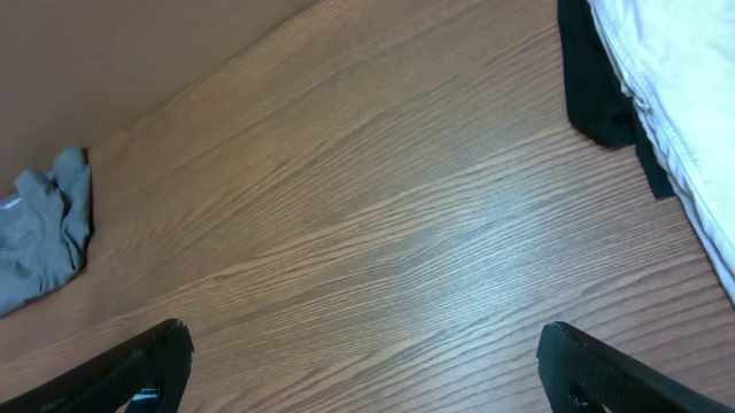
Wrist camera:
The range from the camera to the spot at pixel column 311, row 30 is 598 millimeters.
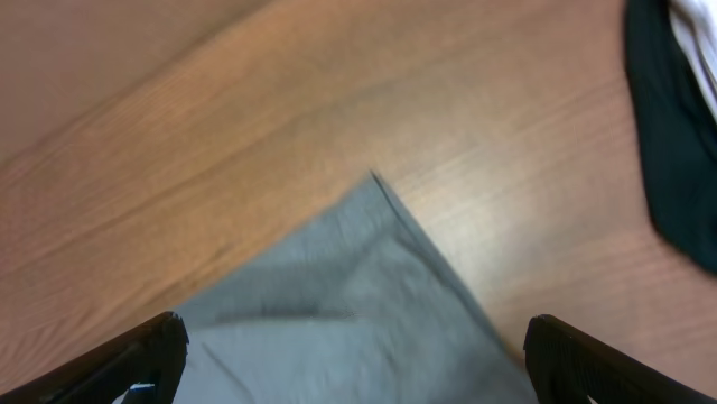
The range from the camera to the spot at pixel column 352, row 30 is 376 millimeters.
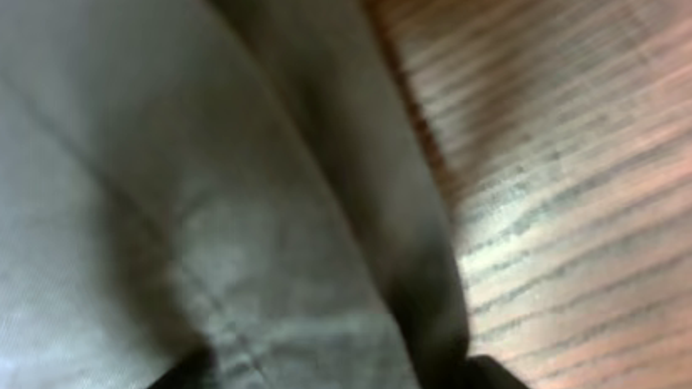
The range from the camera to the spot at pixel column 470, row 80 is 87 millimeters.
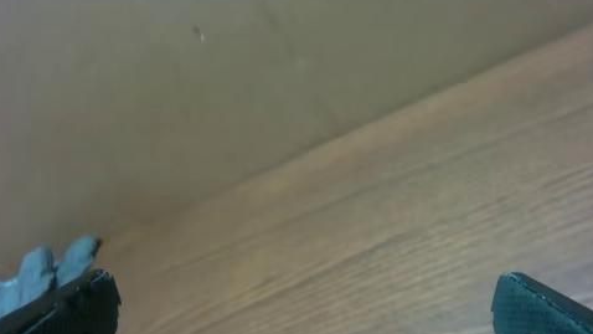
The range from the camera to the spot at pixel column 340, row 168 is 579 millimeters.
